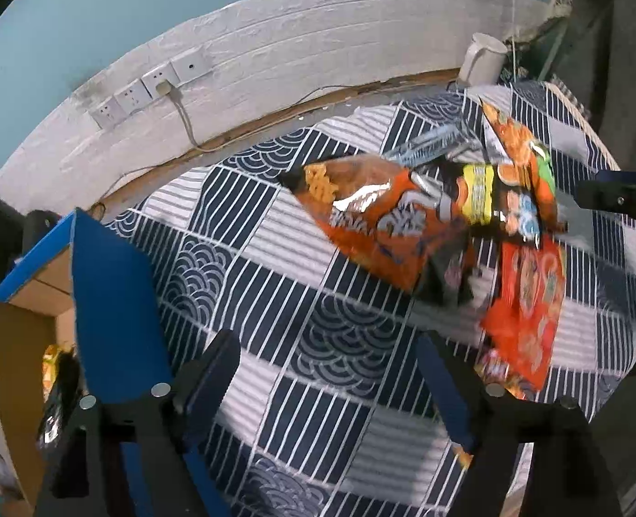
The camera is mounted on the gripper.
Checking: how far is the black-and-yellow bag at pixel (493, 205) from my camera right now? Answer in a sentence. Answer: From the lens, the black-and-yellow bag at pixel (493, 205) is about 20.0 cm away.
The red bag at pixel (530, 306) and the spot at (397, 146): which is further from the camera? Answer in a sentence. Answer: Between the red bag at pixel (530, 306) and the spot at (397, 146), the more distant from the lens is the spot at (397, 146).
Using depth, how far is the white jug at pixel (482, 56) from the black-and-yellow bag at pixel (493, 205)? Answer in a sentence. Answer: The actual distance between the white jug at pixel (482, 56) and the black-and-yellow bag at pixel (493, 205) is close to 74.3 cm.
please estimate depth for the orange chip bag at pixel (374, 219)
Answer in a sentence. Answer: The distance between the lens and the orange chip bag at pixel (374, 219) is 19.8 cm.
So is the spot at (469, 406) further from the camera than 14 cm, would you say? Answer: No.
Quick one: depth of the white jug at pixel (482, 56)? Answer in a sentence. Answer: In camera coordinates, the white jug at pixel (482, 56) has a depth of 56.2 cm.
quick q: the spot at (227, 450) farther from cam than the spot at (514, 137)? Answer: No.
